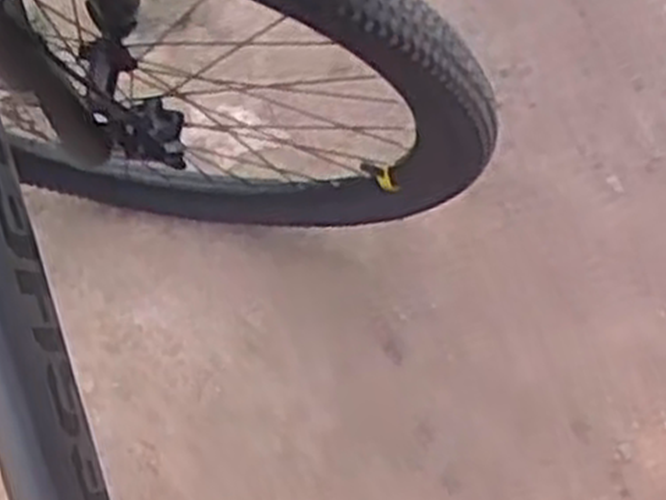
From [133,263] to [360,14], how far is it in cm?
57.6

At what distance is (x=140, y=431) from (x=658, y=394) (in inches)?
20.35

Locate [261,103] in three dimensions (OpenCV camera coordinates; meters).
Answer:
(-0.059, -0.119, 0.887)

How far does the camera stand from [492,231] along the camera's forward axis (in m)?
1.167

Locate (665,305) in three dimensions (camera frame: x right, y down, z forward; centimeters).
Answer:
(34.4, 5.9, 111.9)

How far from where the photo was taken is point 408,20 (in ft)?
2.207

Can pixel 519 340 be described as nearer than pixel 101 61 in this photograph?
No

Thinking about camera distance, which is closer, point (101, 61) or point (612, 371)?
point (101, 61)

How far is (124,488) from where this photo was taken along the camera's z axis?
1006 millimetres

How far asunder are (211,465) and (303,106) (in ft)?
1.199

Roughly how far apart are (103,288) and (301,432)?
27.2cm

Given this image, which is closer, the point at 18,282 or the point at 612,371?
the point at 18,282

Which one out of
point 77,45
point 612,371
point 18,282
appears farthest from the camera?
point 612,371

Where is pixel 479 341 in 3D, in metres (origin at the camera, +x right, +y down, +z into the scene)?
(0.151, 0.095, 1.103)

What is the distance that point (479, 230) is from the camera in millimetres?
1165

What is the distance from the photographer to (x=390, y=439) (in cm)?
103.8

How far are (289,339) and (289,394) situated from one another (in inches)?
2.51

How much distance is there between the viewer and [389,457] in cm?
102.7

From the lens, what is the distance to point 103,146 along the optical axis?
31.96 inches

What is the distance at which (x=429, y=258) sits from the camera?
1147 mm

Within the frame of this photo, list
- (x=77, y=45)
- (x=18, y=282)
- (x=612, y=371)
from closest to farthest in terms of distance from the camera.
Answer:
(x=18, y=282) < (x=77, y=45) < (x=612, y=371)

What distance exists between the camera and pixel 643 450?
1040 mm

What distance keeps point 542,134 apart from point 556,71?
9.4 centimetres
